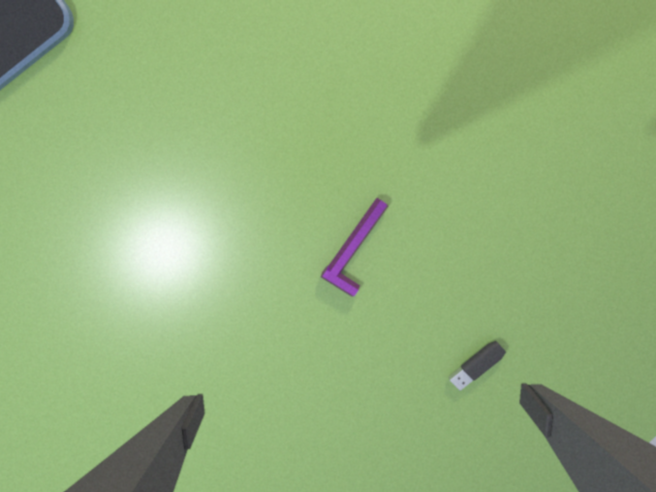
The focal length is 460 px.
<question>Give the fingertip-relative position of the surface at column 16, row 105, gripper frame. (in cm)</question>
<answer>It needs 18.4cm left, 9.0cm up and 16.1cm forward.</answer>
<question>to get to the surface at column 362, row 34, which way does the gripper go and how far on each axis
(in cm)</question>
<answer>1.3cm right, 12.9cm up and 16.7cm forward to get there.</answer>
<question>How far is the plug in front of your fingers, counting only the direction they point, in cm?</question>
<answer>17.0cm in the pointing direction.</answer>
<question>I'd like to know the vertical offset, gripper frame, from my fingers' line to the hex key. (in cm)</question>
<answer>Jog 0.4cm up.</answer>
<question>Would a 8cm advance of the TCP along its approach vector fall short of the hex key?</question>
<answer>yes</answer>
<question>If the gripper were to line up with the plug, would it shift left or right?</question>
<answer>Right, as far as I can tell.</answer>
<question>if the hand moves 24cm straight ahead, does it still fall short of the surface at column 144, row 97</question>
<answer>no</answer>
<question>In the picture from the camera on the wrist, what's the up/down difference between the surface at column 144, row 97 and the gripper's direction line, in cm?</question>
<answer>Go 9.4cm up.</answer>
